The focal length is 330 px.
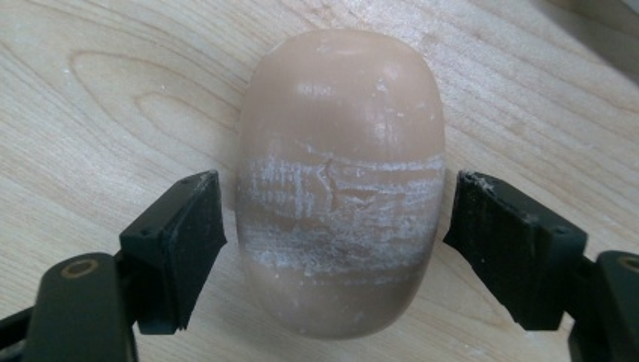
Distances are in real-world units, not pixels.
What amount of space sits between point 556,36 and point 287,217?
0.315ft

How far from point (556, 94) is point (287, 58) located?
86mm

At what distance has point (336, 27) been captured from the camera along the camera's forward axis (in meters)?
0.096

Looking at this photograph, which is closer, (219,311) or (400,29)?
(400,29)

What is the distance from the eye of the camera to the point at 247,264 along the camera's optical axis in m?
0.085

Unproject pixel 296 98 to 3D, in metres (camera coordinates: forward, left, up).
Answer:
(0.071, 0.005, 0.018)

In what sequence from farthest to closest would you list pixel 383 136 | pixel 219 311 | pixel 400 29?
1. pixel 219 311
2. pixel 400 29
3. pixel 383 136

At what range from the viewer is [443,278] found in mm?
119

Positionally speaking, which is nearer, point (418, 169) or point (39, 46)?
point (418, 169)

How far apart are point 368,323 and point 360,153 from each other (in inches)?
1.76

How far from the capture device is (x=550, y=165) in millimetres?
107

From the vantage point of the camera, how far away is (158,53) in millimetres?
98

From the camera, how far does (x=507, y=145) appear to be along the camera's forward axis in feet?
0.346

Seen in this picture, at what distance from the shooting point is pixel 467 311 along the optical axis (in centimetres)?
12.3

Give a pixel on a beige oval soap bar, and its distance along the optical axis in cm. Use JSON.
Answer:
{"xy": [342, 181], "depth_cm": 7.2}

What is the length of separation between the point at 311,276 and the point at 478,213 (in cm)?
4.5

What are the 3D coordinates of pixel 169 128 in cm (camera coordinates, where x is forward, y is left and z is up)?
(10.4, 4.7, 1.7)

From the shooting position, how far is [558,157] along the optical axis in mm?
107
